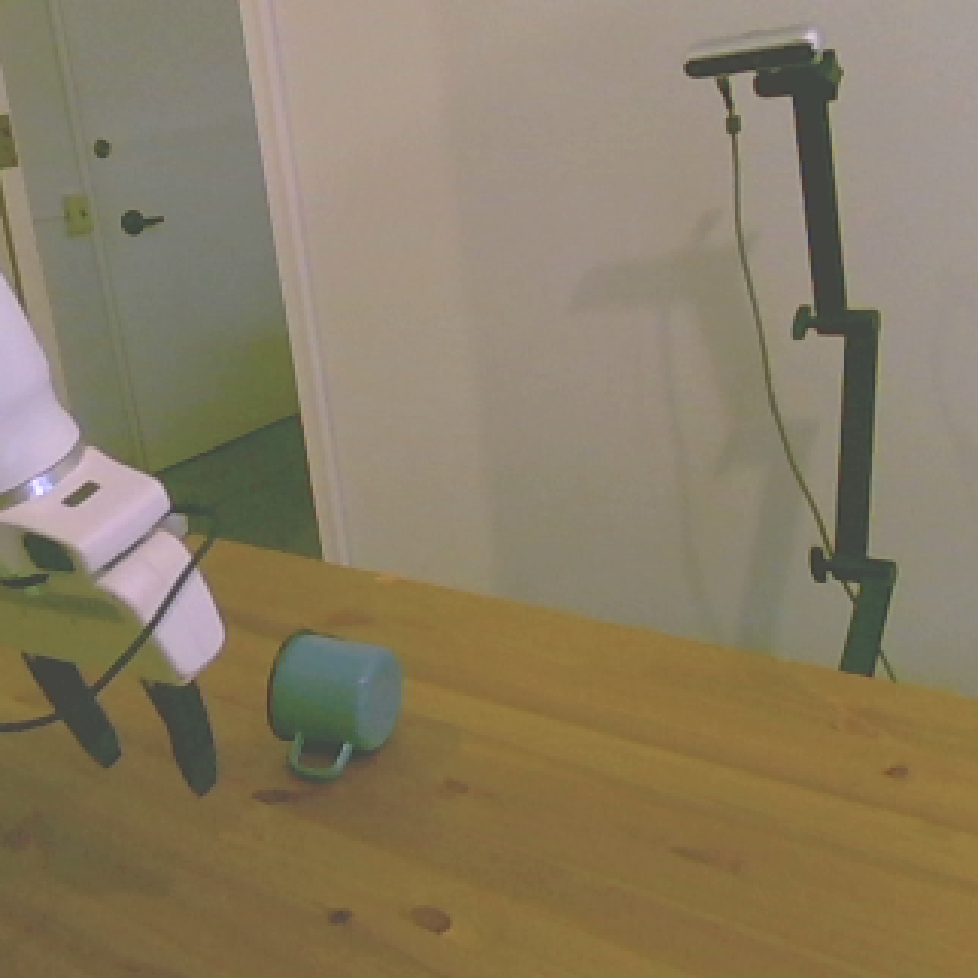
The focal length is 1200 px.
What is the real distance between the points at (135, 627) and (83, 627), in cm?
4.8
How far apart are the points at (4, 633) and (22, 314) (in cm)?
21.2
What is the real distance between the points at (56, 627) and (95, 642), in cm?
3.2
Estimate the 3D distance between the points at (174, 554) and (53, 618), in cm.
10.1
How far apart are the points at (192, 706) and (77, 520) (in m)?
0.144
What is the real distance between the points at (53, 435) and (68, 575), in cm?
7.4
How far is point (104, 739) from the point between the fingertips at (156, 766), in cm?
4.3
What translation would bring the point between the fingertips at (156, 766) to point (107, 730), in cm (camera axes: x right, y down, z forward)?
-3.5, -1.6, 2.2
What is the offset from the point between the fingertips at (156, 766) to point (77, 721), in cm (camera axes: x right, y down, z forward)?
-5.0, -2.6, 0.6
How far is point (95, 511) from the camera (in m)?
0.613
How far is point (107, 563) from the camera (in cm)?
60.4
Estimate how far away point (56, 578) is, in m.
0.629
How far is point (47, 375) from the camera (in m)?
0.632
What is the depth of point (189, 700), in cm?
68.0
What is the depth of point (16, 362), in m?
0.611
